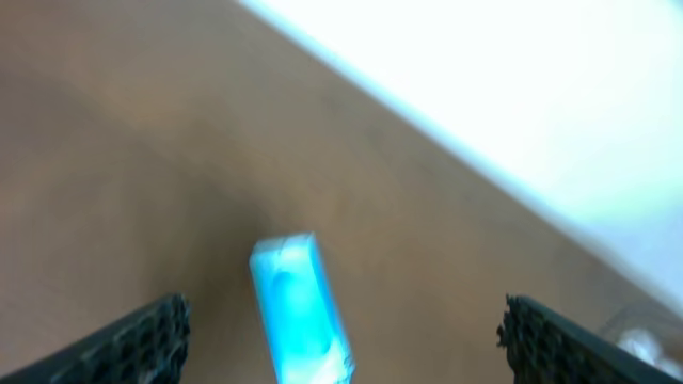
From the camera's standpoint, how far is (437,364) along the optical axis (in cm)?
37.8

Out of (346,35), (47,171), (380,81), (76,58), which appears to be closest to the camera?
(47,171)

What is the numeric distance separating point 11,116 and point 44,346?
0.642ft

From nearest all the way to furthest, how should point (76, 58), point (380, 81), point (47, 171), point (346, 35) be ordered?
point (47, 171), point (76, 58), point (346, 35), point (380, 81)

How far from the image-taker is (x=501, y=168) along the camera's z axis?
0.684 meters

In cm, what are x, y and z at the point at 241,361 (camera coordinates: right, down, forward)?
(-8.5, 13.9, 28.5)

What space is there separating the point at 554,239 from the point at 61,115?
2.477 feet

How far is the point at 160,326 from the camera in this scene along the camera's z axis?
0.085 meters

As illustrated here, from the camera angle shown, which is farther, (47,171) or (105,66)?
(105,66)

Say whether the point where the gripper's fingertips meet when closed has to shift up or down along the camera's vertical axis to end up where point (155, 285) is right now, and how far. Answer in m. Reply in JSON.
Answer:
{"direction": "down", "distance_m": 0.042}

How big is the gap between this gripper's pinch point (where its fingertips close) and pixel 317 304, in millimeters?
253

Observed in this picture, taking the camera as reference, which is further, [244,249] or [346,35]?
[346,35]

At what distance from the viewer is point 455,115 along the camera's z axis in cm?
63.2

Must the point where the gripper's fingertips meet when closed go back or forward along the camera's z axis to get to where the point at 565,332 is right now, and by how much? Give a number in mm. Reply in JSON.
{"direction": "back", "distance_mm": 24}

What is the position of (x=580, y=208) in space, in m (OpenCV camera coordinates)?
(0.481, 0.032, 0.702)

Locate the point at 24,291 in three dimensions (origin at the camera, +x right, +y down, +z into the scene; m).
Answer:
(-0.223, 0.069, 0.239)

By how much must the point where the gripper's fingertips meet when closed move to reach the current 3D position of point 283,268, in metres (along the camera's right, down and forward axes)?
(-0.058, 0.040, 0.242)

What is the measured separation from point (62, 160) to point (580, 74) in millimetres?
668

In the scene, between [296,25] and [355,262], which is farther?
[296,25]

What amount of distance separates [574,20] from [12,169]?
66.4cm

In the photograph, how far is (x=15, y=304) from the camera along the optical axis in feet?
0.766

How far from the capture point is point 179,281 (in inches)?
11.50

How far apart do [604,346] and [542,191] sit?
0.724 metres

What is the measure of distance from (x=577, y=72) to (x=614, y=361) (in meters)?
0.601

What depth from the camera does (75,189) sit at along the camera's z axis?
28.7 cm

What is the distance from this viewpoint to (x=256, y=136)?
16.38 inches

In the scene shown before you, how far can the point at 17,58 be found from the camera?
31.9 cm
